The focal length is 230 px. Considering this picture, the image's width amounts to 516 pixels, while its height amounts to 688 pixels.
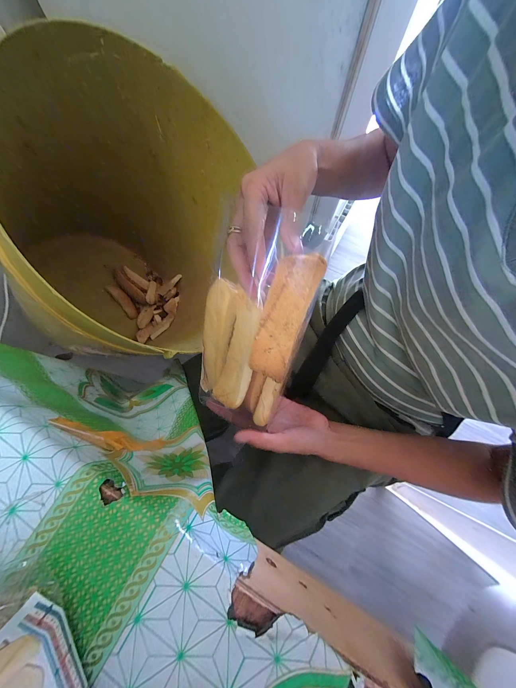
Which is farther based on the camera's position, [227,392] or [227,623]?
[227,392]

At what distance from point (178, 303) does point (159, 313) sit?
0.082 metres

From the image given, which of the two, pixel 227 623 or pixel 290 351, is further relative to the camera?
pixel 290 351

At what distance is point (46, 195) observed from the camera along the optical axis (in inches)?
18.91

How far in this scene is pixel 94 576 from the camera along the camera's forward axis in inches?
4.51

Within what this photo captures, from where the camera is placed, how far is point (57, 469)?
12.8cm

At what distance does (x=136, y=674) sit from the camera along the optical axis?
0.342 feet

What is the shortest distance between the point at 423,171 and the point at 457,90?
0.043 m

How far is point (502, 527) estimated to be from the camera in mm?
397

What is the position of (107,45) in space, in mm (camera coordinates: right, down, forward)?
(-188, -372, 288)

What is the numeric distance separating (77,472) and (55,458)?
16 mm

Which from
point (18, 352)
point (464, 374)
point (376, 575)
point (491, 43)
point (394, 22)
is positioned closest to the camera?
point (491, 43)

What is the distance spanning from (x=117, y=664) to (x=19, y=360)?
0.251 meters

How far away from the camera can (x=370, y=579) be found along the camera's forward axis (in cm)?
61.1

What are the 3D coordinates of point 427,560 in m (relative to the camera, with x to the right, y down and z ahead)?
(0.449, 0.574, 0.612)

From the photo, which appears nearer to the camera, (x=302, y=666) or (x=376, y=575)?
(x=302, y=666)

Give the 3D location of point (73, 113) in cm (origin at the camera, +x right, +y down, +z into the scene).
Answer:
(-27.8, -34.7, 34.7)

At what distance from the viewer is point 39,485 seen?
126mm

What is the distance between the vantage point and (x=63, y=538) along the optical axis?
119 millimetres

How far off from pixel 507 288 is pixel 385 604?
0.840 metres

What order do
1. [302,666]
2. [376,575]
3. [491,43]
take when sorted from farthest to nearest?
[376,575]
[491,43]
[302,666]

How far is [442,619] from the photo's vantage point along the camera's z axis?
1.820ft

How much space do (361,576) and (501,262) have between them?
32.61 inches
